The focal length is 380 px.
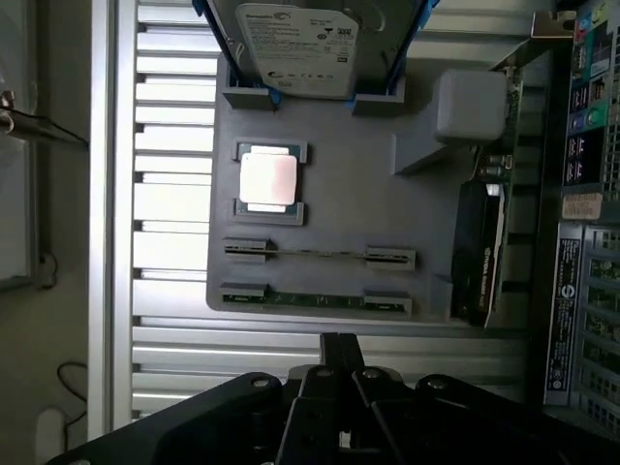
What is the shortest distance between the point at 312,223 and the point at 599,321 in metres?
0.219

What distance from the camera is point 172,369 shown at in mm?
322

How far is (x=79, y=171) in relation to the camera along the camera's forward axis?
1171 mm

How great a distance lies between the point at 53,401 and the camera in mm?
1216

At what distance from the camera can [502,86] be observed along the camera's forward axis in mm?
160

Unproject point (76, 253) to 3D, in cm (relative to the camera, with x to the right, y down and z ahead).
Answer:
(-73.1, 5.1, 118.5)

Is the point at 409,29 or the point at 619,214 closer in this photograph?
the point at 409,29

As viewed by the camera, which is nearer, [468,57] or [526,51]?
[526,51]

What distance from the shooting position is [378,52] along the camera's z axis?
21.6 cm

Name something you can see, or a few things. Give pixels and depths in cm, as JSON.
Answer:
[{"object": "green ram", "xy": [315, 301], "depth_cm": 30.5}, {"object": "processor chip", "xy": [268, 178], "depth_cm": 28.7}, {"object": "grey holder", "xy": [339, 194], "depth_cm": 30.1}]

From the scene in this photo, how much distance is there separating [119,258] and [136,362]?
0.090 m

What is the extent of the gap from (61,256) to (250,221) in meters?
1.159

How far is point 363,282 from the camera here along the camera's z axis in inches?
11.95

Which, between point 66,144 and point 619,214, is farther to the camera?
point 66,144

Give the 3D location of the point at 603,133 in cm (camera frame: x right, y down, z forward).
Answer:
(19.2, -6.8, 24.7)

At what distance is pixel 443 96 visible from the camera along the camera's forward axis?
0.163 meters

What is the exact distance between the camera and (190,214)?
313mm

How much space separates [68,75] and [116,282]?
1127 mm
